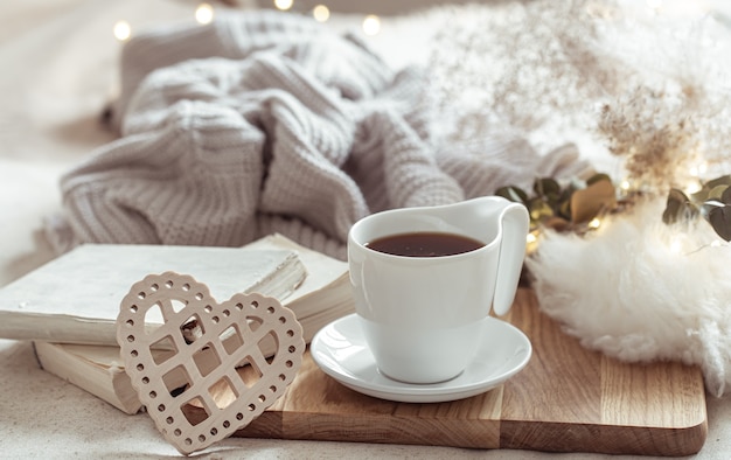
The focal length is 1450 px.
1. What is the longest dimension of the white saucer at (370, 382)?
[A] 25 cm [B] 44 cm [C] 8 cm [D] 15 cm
[D]
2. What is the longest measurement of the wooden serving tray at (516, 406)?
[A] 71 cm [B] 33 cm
[B]
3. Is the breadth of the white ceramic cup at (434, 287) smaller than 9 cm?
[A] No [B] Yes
[A]
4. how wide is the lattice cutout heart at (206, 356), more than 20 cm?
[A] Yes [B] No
[B]
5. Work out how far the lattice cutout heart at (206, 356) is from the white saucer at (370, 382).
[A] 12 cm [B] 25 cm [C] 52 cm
[A]
